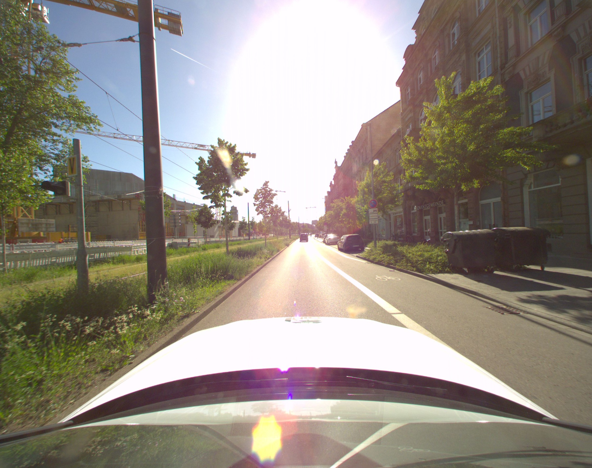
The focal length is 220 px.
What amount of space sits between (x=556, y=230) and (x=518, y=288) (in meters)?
8.02

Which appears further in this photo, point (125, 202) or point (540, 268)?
point (125, 202)

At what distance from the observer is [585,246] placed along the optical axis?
872 cm

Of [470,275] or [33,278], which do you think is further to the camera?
[33,278]

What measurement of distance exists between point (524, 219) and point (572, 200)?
87.2 inches

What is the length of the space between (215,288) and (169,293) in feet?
5.78

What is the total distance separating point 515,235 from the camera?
7.13m

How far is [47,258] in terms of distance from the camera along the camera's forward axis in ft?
39.2

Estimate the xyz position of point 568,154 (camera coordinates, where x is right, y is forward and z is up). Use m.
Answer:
(10.95, 9.05, 3.15)

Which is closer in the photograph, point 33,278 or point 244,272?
point 244,272

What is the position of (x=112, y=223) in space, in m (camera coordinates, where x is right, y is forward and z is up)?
(-38.41, 45.32, 1.78)

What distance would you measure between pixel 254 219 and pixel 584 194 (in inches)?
2199

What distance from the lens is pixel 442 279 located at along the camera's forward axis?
21.9ft

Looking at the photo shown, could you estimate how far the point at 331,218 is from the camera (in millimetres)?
39624

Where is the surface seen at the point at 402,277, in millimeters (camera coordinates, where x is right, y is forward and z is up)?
(3560, 7680, -1527)

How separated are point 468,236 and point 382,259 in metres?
4.39

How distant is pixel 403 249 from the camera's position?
10.7m

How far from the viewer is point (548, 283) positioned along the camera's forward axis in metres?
5.55

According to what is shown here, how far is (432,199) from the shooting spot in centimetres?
1869

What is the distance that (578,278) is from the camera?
5835 mm

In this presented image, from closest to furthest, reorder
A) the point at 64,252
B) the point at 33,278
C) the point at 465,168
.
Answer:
the point at 465,168, the point at 33,278, the point at 64,252

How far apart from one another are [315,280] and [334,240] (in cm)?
2372

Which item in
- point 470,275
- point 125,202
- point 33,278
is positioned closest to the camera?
point 470,275
